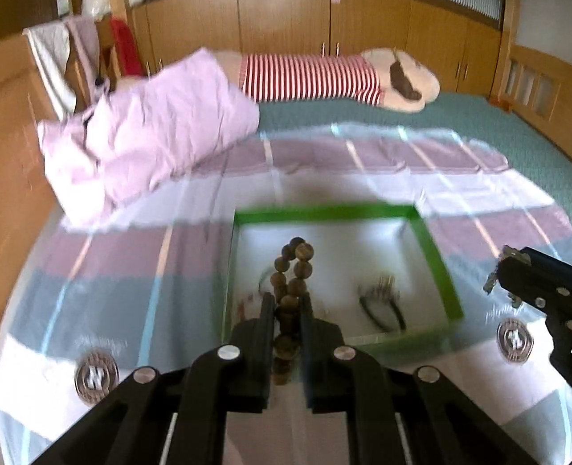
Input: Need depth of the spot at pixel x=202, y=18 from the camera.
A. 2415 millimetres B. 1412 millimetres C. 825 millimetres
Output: C.
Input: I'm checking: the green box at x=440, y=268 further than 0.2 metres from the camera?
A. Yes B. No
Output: A.
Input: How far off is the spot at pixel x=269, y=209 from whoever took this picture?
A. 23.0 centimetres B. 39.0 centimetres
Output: B.
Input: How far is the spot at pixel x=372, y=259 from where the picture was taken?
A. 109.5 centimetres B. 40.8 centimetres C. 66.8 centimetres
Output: B.
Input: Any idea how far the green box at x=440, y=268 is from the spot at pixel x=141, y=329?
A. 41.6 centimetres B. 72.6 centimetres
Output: A.
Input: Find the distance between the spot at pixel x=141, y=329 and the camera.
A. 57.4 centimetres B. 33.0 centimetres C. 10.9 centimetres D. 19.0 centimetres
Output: B.
